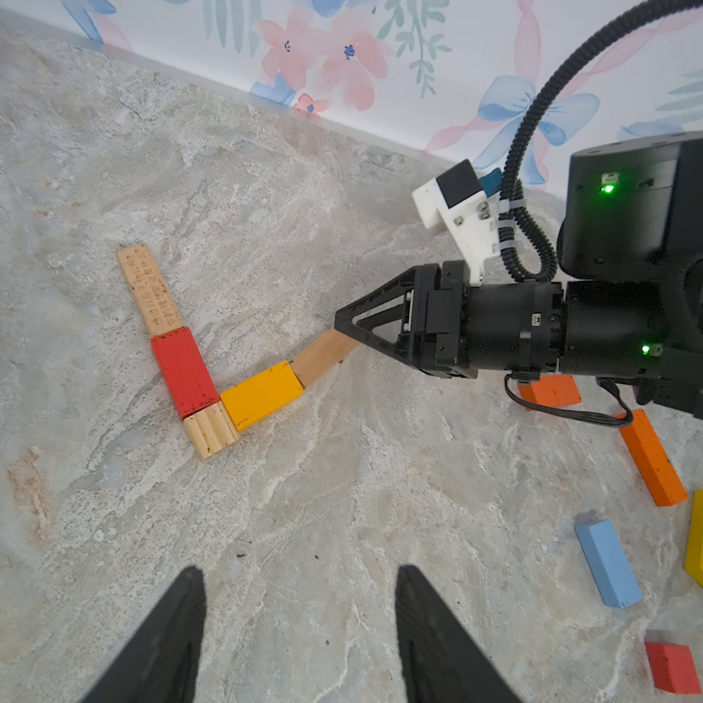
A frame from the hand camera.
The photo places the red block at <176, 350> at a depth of 289 millimetres.
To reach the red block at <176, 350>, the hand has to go left.
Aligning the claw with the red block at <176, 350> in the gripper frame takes 93 millimetres to the left and 38 millimetres down.
